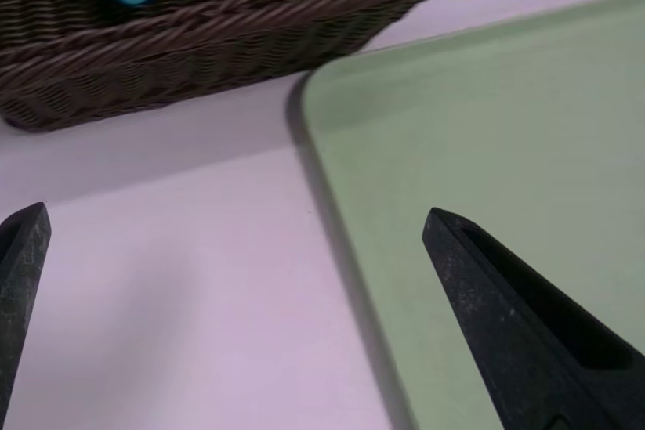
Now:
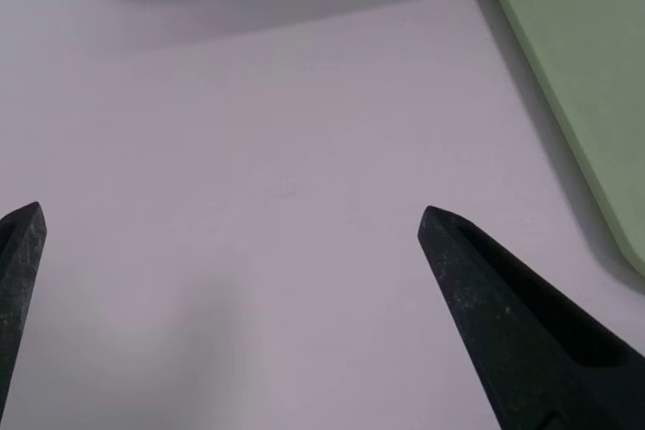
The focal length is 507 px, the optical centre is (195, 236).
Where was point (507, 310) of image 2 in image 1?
on the gripper
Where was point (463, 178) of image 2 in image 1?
[280, 396]
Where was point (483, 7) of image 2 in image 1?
[300, 169]
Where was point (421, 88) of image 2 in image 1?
[237, 278]
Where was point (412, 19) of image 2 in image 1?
[227, 185]
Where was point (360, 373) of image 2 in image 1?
out of view
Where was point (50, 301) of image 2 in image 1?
out of view
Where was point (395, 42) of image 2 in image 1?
[209, 216]
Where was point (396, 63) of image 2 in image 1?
[210, 244]
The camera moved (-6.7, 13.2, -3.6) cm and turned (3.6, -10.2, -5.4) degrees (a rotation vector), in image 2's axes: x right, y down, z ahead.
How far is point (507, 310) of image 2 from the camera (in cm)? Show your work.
Same point in image 1: it moves with the camera, so can't triangulate
Depth ≈ 8.8 cm
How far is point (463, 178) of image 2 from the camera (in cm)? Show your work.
Same point in image 1: (280, 396)
Lens distortion: small
Without the rotation = (280, 396) rotated by (-3.6, 10.2, 5.4) degrees = (361, 452)
Disparity in y = 452 − 178 = 274 px
Pixels from centre = 452 − 236 = 216 px
Depth = (focal length × move down − pixels from centre × move ahead) / disparity = (507 × 13.2 − 216 × (-3.6)) / 274 = (6692.4 − (-777.6)) / 274 = 7470 / 274 = 27.3 cm
